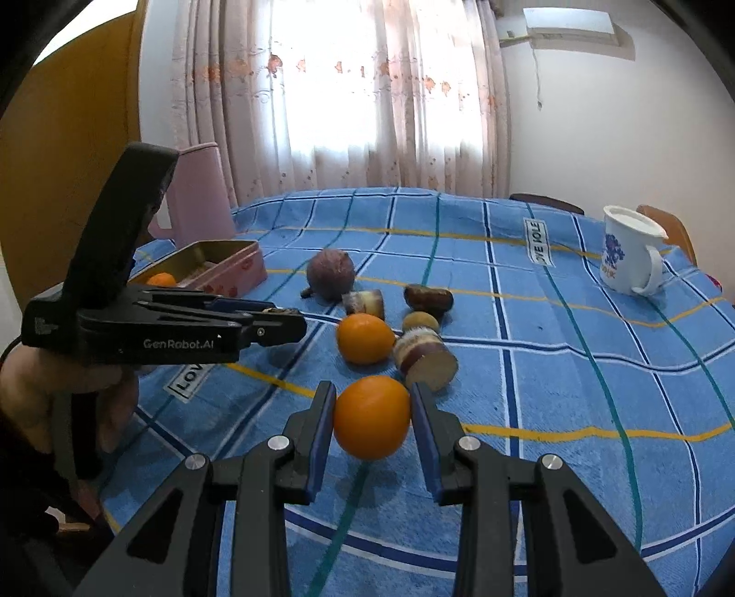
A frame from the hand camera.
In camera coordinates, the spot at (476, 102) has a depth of 153.9 centimeters.
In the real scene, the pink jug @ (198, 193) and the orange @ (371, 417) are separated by 54.4 centimeters, point to point.
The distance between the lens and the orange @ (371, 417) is 10.4 centimeters.
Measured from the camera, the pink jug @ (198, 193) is 43.4 centimeters away.
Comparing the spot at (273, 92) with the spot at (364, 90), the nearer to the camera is the spot at (273, 92).
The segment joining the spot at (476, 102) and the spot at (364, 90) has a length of 101.7 centimeters.
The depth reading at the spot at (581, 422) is 12.5 centimeters.
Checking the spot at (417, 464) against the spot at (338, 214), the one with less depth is the spot at (417, 464).
